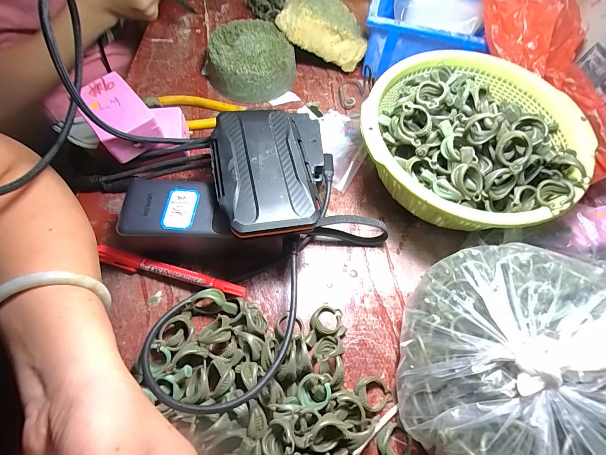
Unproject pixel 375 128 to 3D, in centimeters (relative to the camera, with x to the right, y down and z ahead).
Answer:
(6.5, -8.9, 27.7)

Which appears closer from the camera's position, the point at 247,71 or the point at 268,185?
the point at 268,185

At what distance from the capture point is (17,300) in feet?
0.65

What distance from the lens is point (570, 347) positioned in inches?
6.61

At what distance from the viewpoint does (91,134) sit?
1.870 feet

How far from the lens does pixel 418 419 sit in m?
0.21

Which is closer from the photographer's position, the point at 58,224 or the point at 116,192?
the point at 58,224

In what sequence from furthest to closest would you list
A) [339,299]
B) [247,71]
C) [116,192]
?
[247,71] > [116,192] > [339,299]

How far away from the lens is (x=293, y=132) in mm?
280

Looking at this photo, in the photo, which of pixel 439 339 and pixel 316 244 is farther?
pixel 316 244

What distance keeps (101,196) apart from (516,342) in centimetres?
36.3

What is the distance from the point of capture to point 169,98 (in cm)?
36.4

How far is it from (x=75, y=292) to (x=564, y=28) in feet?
1.79

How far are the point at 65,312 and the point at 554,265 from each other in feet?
1.04

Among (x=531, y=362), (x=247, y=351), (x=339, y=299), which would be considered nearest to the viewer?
(x=531, y=362)

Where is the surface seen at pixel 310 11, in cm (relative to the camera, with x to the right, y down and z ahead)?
(0.8, -25.5, 36.7)

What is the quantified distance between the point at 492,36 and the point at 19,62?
0.64 metres

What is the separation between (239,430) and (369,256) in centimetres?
17.8

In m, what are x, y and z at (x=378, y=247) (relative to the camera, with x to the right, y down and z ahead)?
(0.074, 0.020, 0.306)

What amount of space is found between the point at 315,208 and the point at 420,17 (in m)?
0.36

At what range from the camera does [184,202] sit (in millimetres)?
255

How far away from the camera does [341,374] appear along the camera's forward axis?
228 mm

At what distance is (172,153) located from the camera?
11.91 inches
